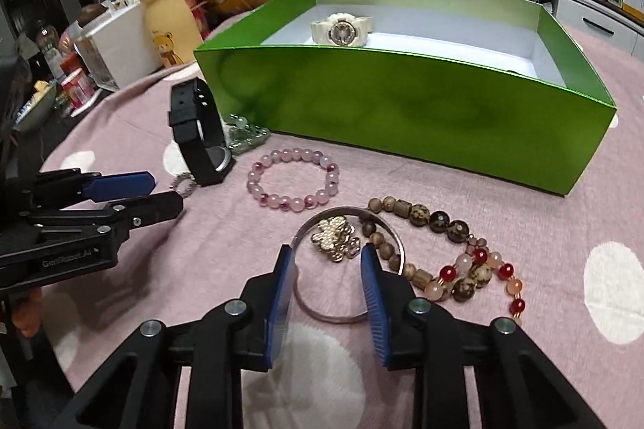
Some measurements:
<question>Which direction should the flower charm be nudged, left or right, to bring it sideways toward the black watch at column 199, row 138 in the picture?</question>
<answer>Left.</answer>
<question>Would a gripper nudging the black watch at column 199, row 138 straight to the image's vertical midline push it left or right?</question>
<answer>Right.</answer>
